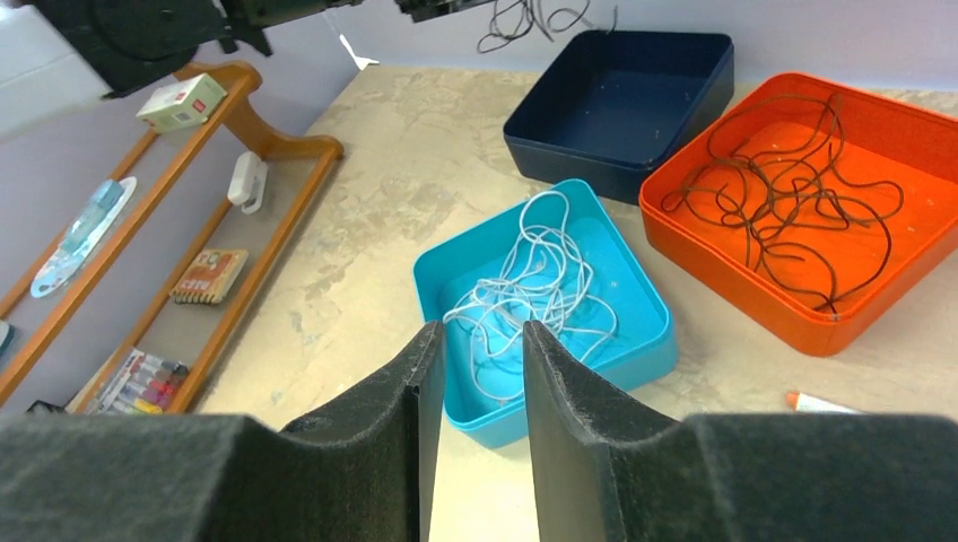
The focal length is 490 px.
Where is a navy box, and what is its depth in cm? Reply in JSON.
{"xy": [633, 89], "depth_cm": 57.0}
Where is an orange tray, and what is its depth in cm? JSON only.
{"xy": [899, 138], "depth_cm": 38.4}
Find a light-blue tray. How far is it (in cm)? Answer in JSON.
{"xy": [636, 358], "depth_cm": 34.8}
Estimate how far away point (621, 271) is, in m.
0.444
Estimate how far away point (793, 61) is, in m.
0.479
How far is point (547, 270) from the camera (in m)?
0.474
